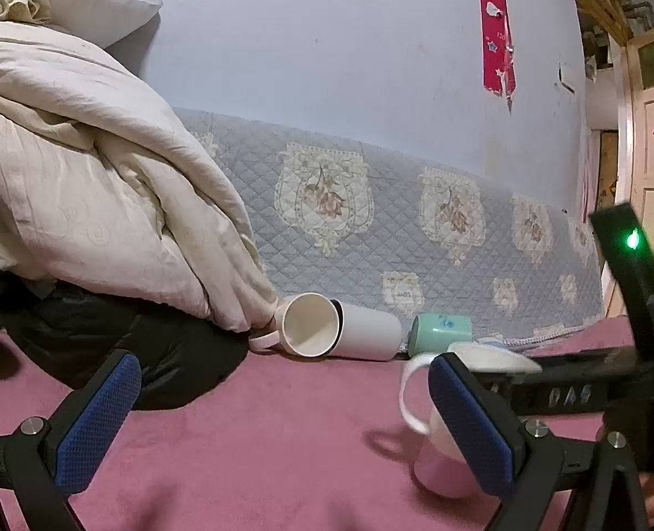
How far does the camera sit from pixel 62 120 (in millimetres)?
205

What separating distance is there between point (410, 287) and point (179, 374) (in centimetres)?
47.9

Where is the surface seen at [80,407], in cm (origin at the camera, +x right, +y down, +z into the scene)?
(-6.2, 3.8, 6.5)

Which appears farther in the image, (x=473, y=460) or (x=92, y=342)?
(x=92, y=342)

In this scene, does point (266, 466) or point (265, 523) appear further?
point (266, 466)

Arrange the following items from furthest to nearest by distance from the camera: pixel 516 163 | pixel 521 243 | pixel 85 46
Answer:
pixel 516 163 → pixel 521 243 → pixel 85 46

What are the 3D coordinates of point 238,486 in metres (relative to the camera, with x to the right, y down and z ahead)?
(-0.053, 0.148, 0.188)

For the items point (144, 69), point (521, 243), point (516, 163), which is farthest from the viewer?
point (516, 163)

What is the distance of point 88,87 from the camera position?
218mm

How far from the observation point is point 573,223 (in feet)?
2.856

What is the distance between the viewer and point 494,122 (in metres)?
0.807

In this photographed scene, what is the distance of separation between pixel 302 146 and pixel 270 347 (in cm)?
37.5

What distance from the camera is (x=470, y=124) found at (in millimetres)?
787

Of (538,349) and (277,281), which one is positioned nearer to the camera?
(277,281)

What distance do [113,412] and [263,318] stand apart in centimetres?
33.5

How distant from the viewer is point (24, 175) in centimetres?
16.6

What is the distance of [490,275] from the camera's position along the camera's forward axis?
0.722 metres

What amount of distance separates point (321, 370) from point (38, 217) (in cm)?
34.8

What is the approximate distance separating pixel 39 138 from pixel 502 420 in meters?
0.326

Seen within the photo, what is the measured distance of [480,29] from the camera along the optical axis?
740 millimetres

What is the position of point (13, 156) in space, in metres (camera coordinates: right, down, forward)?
(-0.222, -0.079, 0.159)

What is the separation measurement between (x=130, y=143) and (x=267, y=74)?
475 millimetres

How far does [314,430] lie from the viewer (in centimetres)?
27.8
